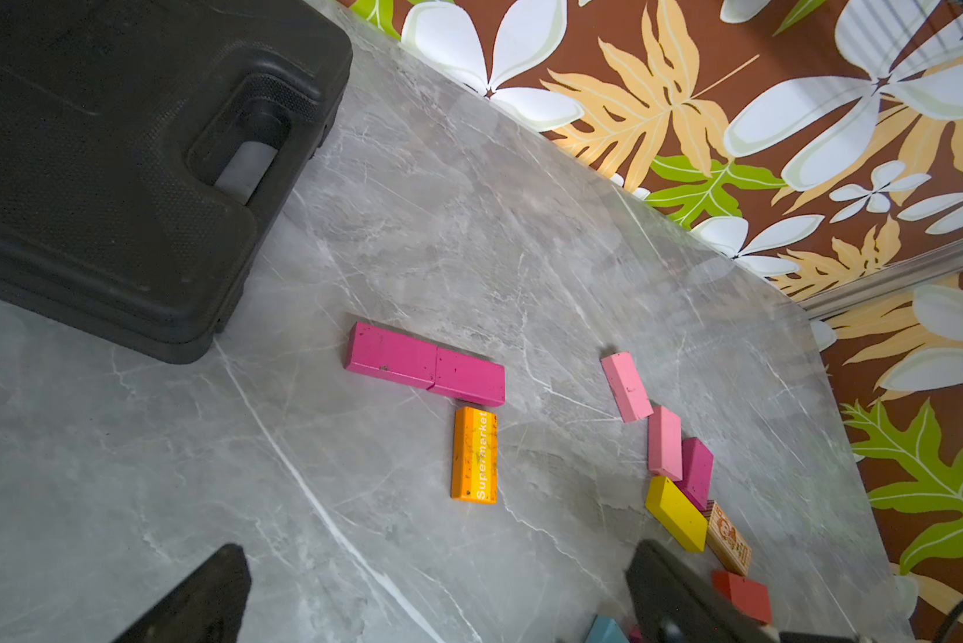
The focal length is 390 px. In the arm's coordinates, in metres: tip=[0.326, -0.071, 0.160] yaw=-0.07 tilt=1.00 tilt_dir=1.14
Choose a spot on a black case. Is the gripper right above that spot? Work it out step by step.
Black case: pixel (62, 151)
Where the gripper would land: (305, 553)
Offset right in the image ~ -0.131 m
Offset up in the image ~ 0.142 m
Image right, in the arm's axes = (cos(yaw), sin(yaw)) = (cos(-0.07), sin(-0.07)) = (0.998, -0.070)
Image up, in the arm's axes = (-sin(yaw), cos(yaw)) = (0.070, 0.998)
Move = offset right * image right + offset up * image up = -0.131 * (0.998, -0.070) + 0.142 * (0.070, 0.998) = (-0.121, 0.151) m
New position = tip + move = (0.326, -0.071) + (-0.121, 0.151) = (0.205, 0.080) m
Distance to move = sqrt((-0.121)**2 + 0.151**2) = 0.193 m
Lined up (within 0.02 m)? 0.193 >= 0.02, so no
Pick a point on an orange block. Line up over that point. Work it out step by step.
Orange block: pixel (475, 455)
Where the gripper would land: (305, 553)
Offset right in the image ~ 0.101 m
Offset up in the image ~ 0.054 m
Image right, in the arm's axes = (cos(yaw), sin(yaw)) = (cos(-0.07), sin(-0.07)) = (0.998, -0.070)
Image up, in the arm's axes = (-sin(yaw), cos(yaw)) = (0.070, 0.998)
Move = offset right * image right + offset up * image up = 0.101 * (0.998, -0.070) + 0.054 * (0.070, 0.998) = (0.105, 0.047) m
New position = tip + move = (0.326, -0.071) + (0.105, 0.047) = (0.431, -0.024) m
Distance to move = sqrt(0.105**2 + 0.047**2) = 0.115 m
Lined up before moving (within 0.02 m)? 0.115 >= 0.02, so no
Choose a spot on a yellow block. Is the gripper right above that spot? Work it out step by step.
Yellow block: pixel (675, 513)
Where the gripper would land: (305, 553)
Offset right in the image ~ 0.309 m
Offset up in the image ~ 0.024 m
Image right, in the arm's axes = (cos(yaw), sin(yaw)) = (cos(-0.07), sin(-0.07)) = (0.998, -0.070)
Image up, in the arm's axes = (-sin(yaw), cos(yaw)) = (0.070, 0.998)
Move = offset right * image right + offset up * image up = 0.309 * (0.998, -0.070) + 0.024 * (0.070, 0.998) = (0.310, 0.002) m
New position = tip + move = (0.326, -0.071) + (0.310, 0.002) = (0.636, -0.069) m
Distance to move = sqrt(0.310**2 + 0.002**2) = 0.310 m
Lined up (within 0.02 m)? 0.310 >= 0.02, so no
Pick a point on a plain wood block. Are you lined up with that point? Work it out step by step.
Plain wood block: pixel (730, 539)
Where the gripper would land: (305, 553)
Offset right in the image ~ 0.384 m
Offset up in the image ~ 0.004 m
Image right, in the arm's axes = (cos(yaw), sin(yaw)) = (cos(-0.07), sin(-0.07)) = (0.998, -0.070)
Image up, in the arm's axes = (-sin(yaw), cos(yaw)) = (0.070, 0.998)
Move = offset right * image right + offset up * image up = 0.384 * (0.998, -0.070) + 0.004 * (0.070, 0.998) = (0.384, -0.023) m
New position = tip + move = (0.326, -0.071) + (0.384, -0.023) = (0.710, -0.094) m
Distance to move = sqrt(0.384**2 + (-0.023)**2) = 0.385 m
Lined up (within 0.02 m)? 0.385 >= 0.02, so no
